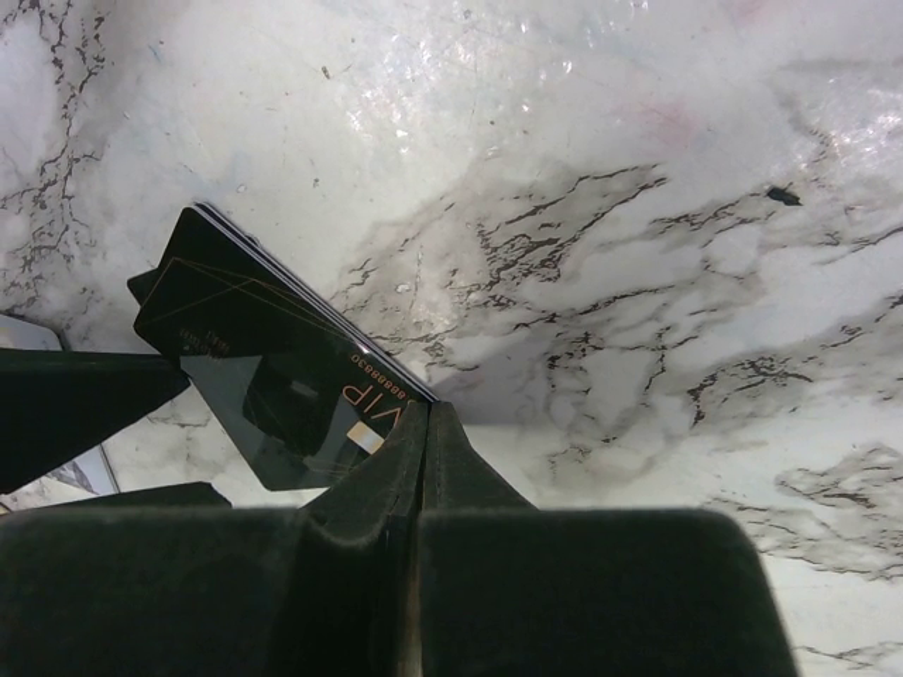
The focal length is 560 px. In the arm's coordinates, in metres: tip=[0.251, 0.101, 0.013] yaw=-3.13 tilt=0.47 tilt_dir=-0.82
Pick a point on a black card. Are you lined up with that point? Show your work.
Black card: pixel (302, 391)
Spot straight below the gripper: (436, 408)
Error right in the picture: about -0.041 m
Error up in the picture: about -0.002 m
Picture right, in the arm's axes = (cos(yaw), sin(yaw)) = (cos(-3.13), sin(-3.13)) = (-1.000, -0.012)
Picture up, in the arm's axes = (-sin(yaw), cos(yaw)) = (0.012, -1.000)
Move = error right * picture right + error up * picture up = -0.041 * (-1.000, -0.012) + (-0.002) * (0.012, -1.000) = (0.041, 0.002) m
Goal = tip + move = (0.251, 0.101) + (0.041, 0.002) = (0.292, 0.103) m
Length of the move = sqrt(0.041^2 + 0.002^2) = 0.041 m
Lined up (within 0.02 m)? 0.041 >= 0.02, so no
